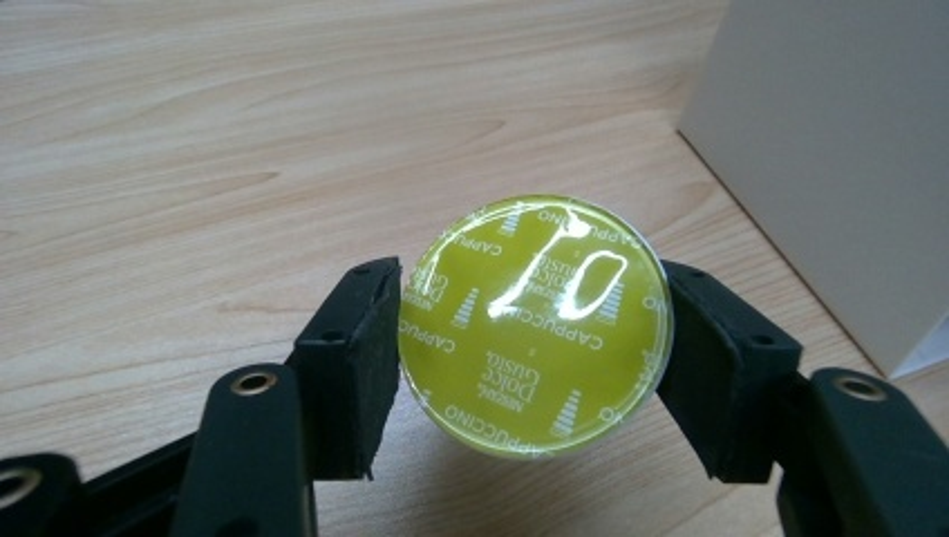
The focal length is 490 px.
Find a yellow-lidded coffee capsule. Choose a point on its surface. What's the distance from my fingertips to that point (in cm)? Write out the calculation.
Where the fingertips would meet: at (516, 301), depth ≈ 11.4 cm
Yellow-lidded coffee capsule: at (536, 318), depth ≈ 8.7 cm
Ahead = object depth - fingertip depth = 8.7 - 11.4 = -2.7 cm
Right of the fingertips ≈ 0.1 cm
Down from the fingertips ≈ 0.1 cm
Total distance = sqrt(ahead^2 + right^2 + down^2) = sqrt((-2.7)^2 + 0.1^2 + 0.1^2) = 2.7 cm
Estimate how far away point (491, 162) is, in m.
0.202
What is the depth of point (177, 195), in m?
0.186
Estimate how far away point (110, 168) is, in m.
0.194
